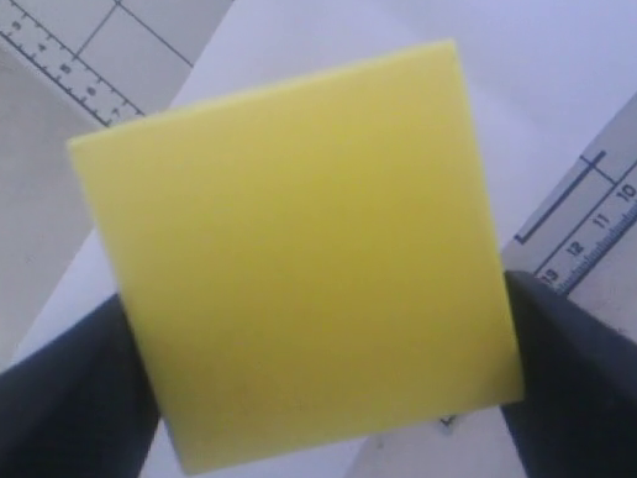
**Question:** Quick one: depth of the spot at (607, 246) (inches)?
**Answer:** 6.4 in.

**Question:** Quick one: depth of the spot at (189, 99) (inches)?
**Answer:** 6.8 in.

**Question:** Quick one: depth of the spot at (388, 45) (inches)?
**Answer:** 6.5 in.

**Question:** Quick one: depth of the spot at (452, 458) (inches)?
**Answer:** 2.5 in.

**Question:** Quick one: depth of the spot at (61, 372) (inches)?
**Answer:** 3.5 in.

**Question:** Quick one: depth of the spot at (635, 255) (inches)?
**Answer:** 7.7 in.

